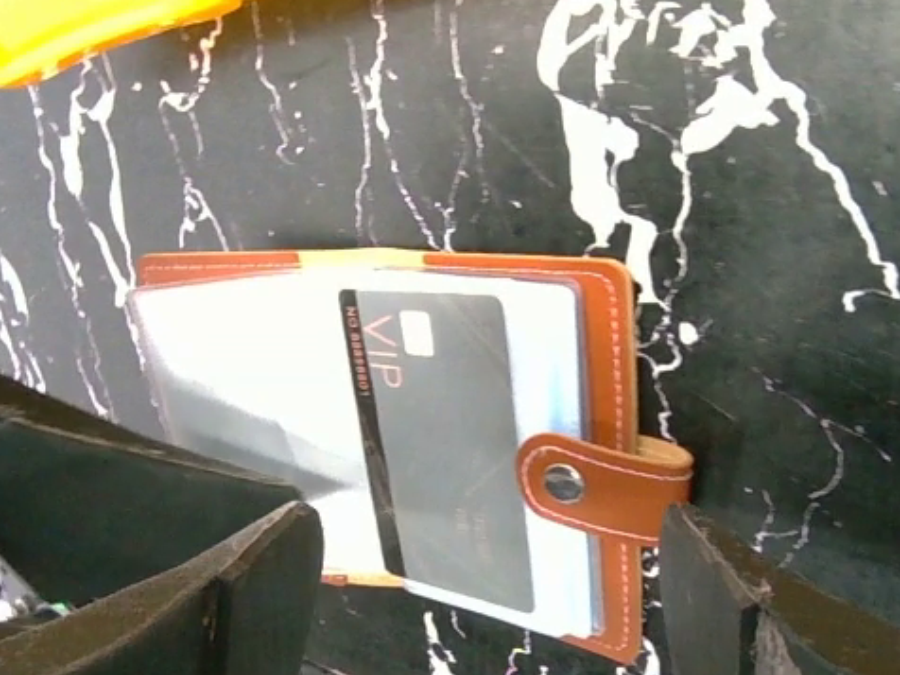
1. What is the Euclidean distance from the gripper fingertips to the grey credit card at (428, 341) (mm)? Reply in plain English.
It's 70mm.
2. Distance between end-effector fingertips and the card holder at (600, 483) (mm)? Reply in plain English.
Estimated at 40mm.
